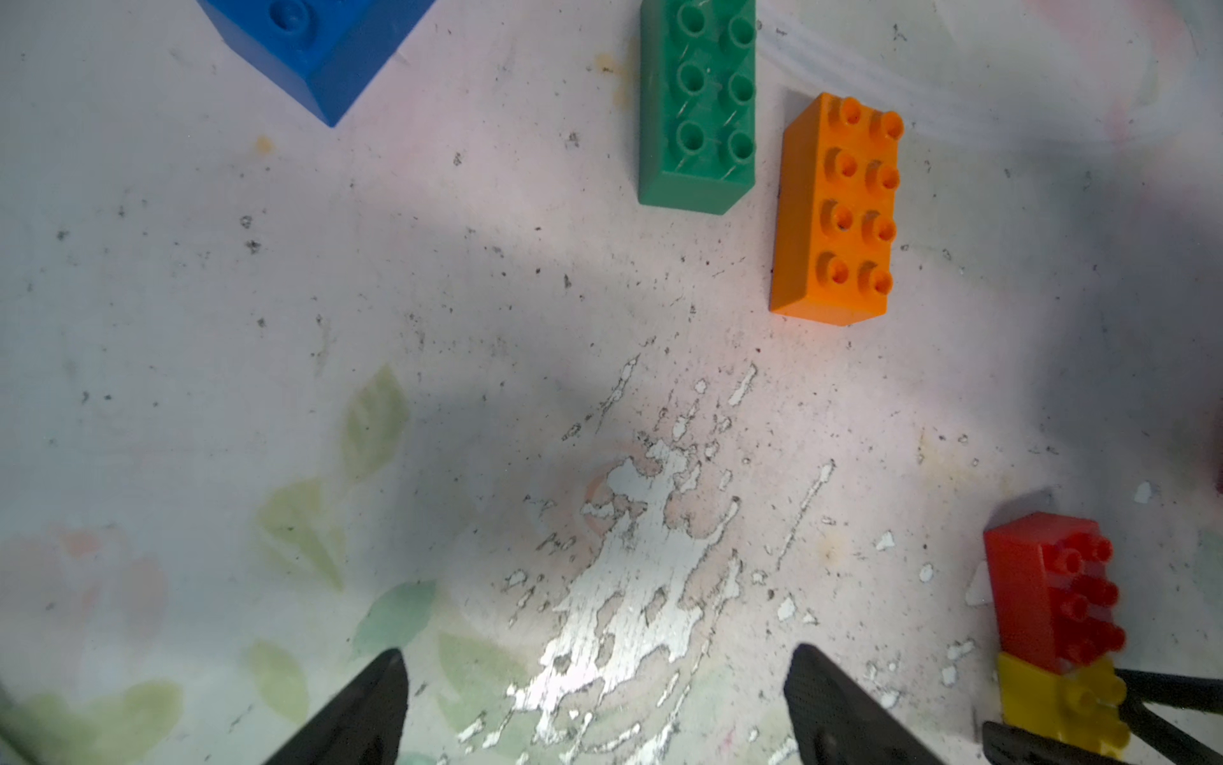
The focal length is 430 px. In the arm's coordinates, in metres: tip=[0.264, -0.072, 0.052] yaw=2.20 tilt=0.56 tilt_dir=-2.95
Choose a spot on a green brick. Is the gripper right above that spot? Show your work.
Green brick: at (698, 38)
Spot straight below the gripper: (563, 581)
Gap right in the picture ≈ 0.035 m
Gap up in the picture ≈ 0.154 m
Picture right, in the arm's axes = (cos(yaw), sin(yaw)) = (cos(2.20), sin(2.20)) = (-0.589, 0.808)
Picture up, in the arm's axes = (-sin(yaw), cos(yaw)) = (-0.808, -0.589)
Move = gap right × picture right + gap up × picture up = 0.035 × (-0.589, 0.808) + 0.154 × (-0.808, -0.589) = (-0.145, -0.062) m
Target = tip + move = (0.264, -0.072) + (-0.145, -0.062) = (0.119, -0.134) m
Length of the move = √((-0.145)² + (-0.062)²) = 0.158 m
Lined up (within 0.02 m)? 0.158 ≥ 0.02, so no
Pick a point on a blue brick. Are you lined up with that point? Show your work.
Blue brick: at (320, 46)
Spot straight below the gripper: (563, 581)
Gap right in the picture ≈ -0.065 m
Gap up in the picture ≈ 0.136 m
Picture right, in the arm's axes = (cos(yaw), sin(yaw)) = (cos(2.20), sin(2.20)) = (-0.589, 0.808)
Picture up, in the arm's axes = (-sin(yaw), cos(yaw)) = (-0.808, -0.589)
Move = gap right × picture right + gap up × picture up = -0.065 × (-0.589, 0.808) + 0.136 × (-0.808, -0.589) = (-0.072, -0.133) m
Target = tip + move = (0.264, -0.072) + (-0.072, -0.133) = (0.192, -0.205) m
Length of the move = √((-0.072)² + (-0.133)²) = 0.151 m
Lined up (within 0.02 m)? 0.151 ≥ 0.02, so no
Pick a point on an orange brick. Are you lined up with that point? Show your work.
Orange brick: at (843, 139)
Spot straight below the gripper: (563, 581)
Gap right in the picture ≈ 0.088 m
Gap up in the picture ≈ 0.135 m
Picture right, in the arm's axes = (cos(yaw), sin(yaw)) = (cos(2.20), sin(2.20)) = (-0.589, 0.808)
Picture up, in the arm's axes = (-sin(yaw), cos(yaw)) = (-0.808, -0.589)
Move = gap right × picture right + gap up × picture up = 0.088 × (-0.589, 0.808) + 0.135 × (-0.808, -0.589) = (-0.161, -0.008) m
Target = tip + move = (0.264, -0.072) + (-0.161, -0.008) = (0.103, -0.080) m
Length of the move = √((-0.161)² + (-0.008)²) = 0.161 m
Lined up (within 0.02 m)? 0.161 ≥ 0.02, so no
